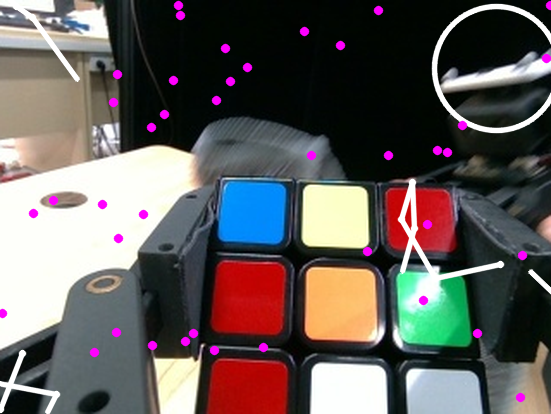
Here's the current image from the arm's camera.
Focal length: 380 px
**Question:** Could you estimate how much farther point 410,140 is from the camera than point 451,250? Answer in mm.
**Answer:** Around 1007 mm deeper.

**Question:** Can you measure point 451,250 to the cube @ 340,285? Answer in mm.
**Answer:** Estimated: 27 mm.

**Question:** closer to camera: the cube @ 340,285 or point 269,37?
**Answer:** The cube @ 340,285 is nearer the lens.

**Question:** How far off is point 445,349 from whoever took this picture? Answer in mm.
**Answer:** Looks like 78 mm.

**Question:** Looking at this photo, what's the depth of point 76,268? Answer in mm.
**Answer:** Depth: 335 mm.

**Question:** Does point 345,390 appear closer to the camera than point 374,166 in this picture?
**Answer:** Yes.

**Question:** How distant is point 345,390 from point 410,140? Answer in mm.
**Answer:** It comes to 1111 mm.

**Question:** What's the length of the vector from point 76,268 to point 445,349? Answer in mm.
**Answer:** Best guess: 334 mm.

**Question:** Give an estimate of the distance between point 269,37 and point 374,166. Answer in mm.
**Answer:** It comes to 541 mm.

